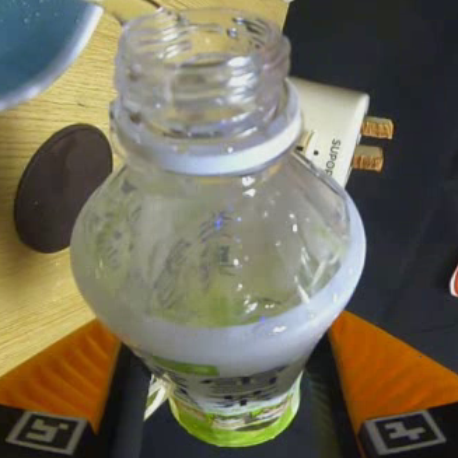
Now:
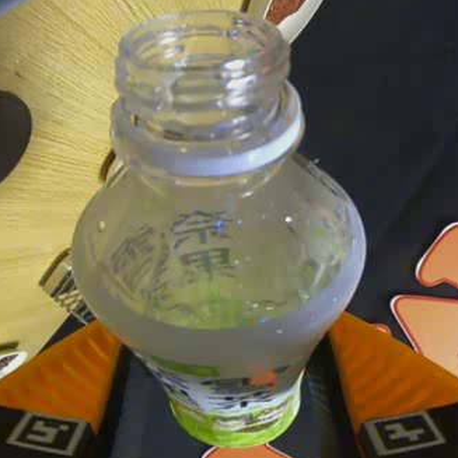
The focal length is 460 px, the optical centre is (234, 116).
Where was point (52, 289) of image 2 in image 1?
hidden
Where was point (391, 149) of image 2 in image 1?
[442, 46]
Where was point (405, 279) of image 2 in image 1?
out of view
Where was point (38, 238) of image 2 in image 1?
hidden
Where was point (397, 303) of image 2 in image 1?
out of view
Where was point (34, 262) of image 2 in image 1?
hidden
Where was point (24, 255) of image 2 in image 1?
hidden
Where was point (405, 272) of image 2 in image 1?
out of view
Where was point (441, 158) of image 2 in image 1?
out of view
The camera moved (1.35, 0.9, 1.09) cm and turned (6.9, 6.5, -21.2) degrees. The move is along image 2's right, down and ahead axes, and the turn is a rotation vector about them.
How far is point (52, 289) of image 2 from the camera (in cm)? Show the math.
Match in image 1: hidden, so can't triangulate
Estimated depth ≈ 46.3 cm
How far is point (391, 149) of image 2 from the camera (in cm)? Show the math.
Match in image 1: (442, 46)
Lens distortion: too large to triangulate
Estimated depth ≈ 65.0 cm
